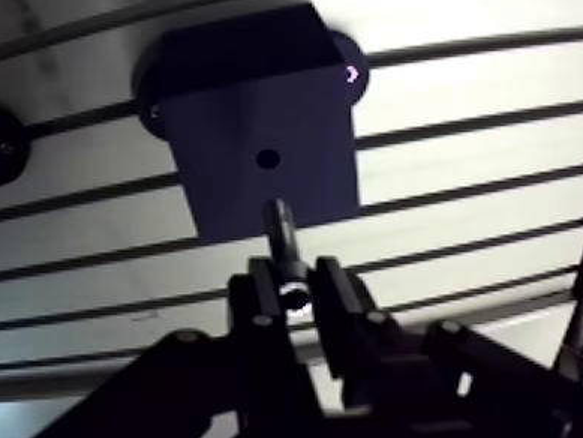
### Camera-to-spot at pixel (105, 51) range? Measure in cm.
26.5 centimetres.

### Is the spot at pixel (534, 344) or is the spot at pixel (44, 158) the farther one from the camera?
The spot at pixel (534, 344).

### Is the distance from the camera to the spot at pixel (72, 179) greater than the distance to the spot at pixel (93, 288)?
No.

